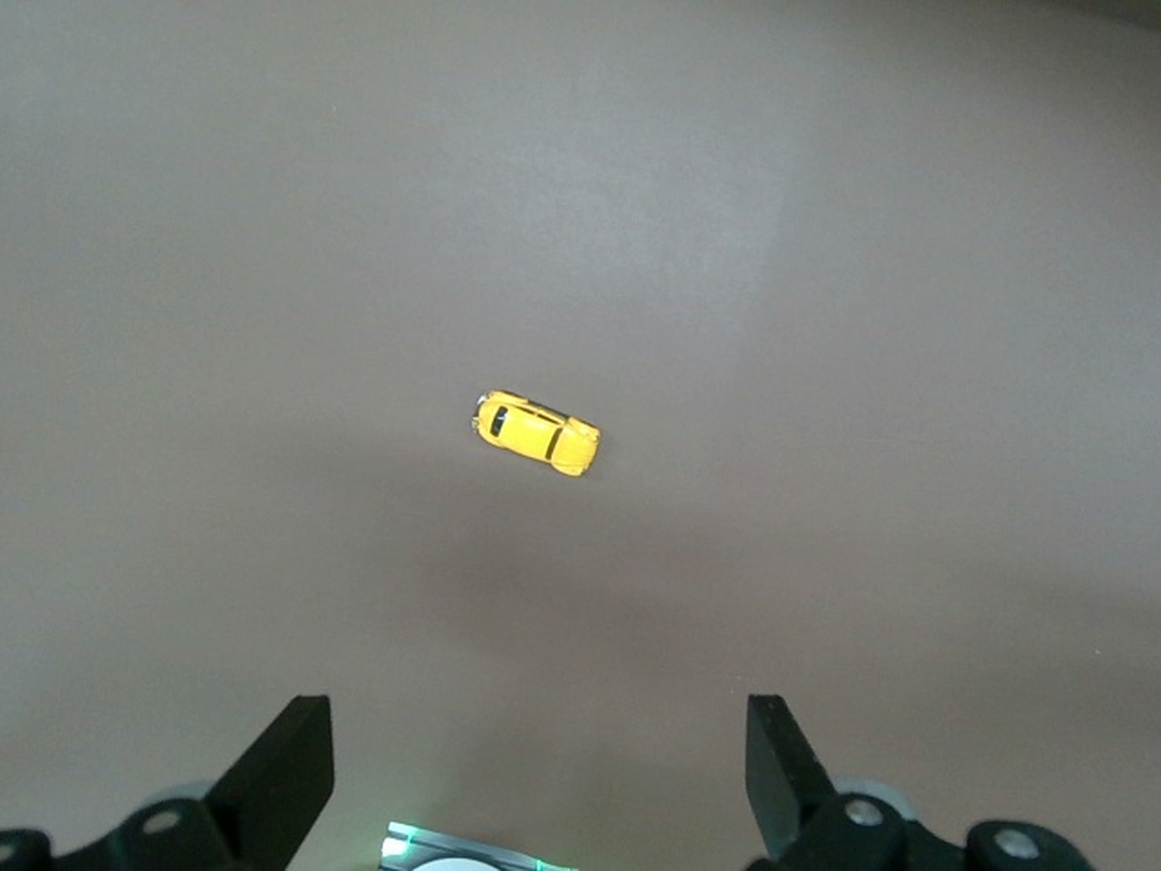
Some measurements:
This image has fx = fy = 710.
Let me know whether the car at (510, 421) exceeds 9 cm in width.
no
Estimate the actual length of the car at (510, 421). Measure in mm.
It comes to about 107 mm.
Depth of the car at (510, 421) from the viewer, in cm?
Around 58.9 cm.
